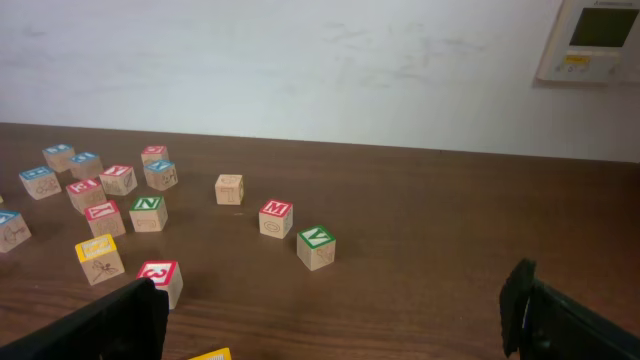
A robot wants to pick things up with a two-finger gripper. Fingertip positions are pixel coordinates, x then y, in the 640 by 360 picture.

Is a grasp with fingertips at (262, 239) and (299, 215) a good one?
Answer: Yes

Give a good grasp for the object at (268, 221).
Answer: [[257, 218], [297, 230]]

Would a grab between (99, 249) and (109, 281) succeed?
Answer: Yes

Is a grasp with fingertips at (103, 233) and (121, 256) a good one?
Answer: No

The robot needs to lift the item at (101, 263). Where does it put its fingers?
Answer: [[71, 277], [131, 254]]

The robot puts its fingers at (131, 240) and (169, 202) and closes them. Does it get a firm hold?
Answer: Yes

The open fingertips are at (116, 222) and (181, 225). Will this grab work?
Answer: No

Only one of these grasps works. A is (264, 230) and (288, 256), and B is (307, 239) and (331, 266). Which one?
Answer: B

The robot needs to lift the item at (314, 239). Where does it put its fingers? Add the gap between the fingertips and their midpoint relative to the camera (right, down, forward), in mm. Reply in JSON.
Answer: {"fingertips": [[283, 267], [345, 243]], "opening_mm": 77, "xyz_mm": [-1, 80, 345]}

